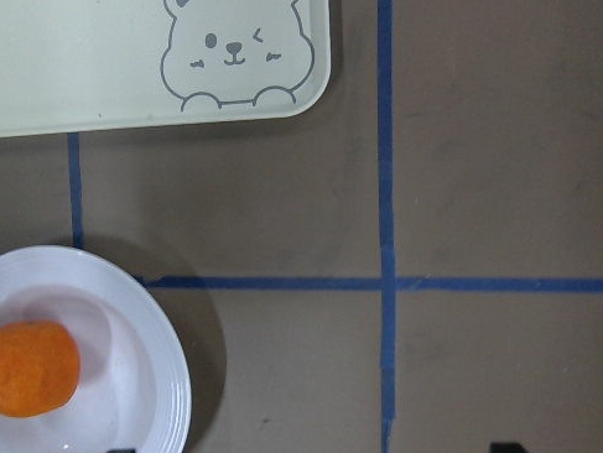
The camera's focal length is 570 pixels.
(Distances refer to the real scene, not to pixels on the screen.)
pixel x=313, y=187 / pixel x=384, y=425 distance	18 centimeters
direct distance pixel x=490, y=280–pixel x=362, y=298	9 centimeters
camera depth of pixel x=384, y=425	43 centimeters
